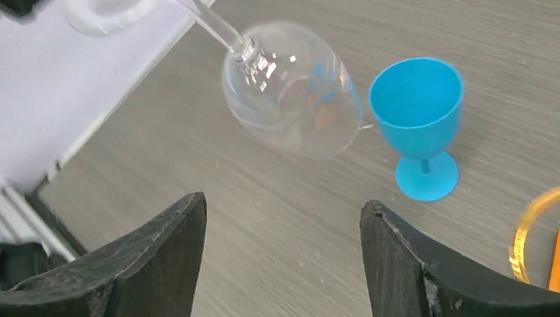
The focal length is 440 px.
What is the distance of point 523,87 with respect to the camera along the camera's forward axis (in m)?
0.541

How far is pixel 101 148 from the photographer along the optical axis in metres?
0.754

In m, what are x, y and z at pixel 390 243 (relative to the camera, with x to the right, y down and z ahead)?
(0.026, 0.020, 0.102)

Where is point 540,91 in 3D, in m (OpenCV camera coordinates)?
(0.325, -0.083, 0.530)

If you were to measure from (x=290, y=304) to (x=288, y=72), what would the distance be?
1.178 feet

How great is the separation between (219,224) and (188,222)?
0.484 metres

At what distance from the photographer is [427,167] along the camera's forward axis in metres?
0.519

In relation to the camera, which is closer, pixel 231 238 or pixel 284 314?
pixel 284 314

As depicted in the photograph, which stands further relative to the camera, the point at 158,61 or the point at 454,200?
the point at 158,61

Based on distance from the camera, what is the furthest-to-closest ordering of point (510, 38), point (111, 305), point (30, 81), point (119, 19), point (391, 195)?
point (30, 81) → point (510, 38) → point (391, 195) → point (119, 19) → point (111, 305)

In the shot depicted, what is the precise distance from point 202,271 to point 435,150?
334mm

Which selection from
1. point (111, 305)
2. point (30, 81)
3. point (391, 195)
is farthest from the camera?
point (30, 81)

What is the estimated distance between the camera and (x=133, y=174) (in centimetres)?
70.0

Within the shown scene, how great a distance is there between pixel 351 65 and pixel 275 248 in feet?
0.971

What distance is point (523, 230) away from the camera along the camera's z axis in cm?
46.2

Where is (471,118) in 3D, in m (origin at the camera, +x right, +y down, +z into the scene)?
(0.244, -0.050, 0.545)

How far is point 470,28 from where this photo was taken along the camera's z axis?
0.612 meters

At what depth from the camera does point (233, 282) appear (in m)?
0.550

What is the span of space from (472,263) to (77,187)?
0.746 meters

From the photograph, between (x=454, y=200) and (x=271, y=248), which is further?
(x=271, y=248)

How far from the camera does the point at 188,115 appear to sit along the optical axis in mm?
719

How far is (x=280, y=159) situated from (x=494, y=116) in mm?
284

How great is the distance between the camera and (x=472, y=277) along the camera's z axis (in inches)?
3.05
